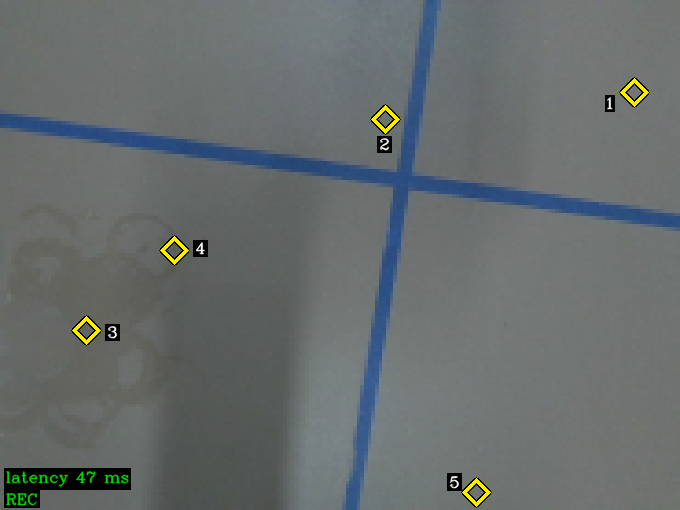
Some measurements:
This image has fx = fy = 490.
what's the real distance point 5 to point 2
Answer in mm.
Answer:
258 mm
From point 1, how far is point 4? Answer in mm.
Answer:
323 mm
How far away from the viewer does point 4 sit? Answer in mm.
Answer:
328 mm
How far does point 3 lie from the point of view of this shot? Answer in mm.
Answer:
330 mm
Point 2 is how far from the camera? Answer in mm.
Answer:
325 mm
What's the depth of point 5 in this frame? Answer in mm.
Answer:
331 mm
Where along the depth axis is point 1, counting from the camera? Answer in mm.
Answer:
323 mm
